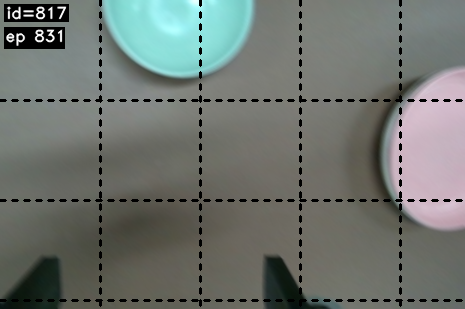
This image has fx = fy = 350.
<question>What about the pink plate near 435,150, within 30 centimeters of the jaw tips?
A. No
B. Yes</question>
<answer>A.</answer>
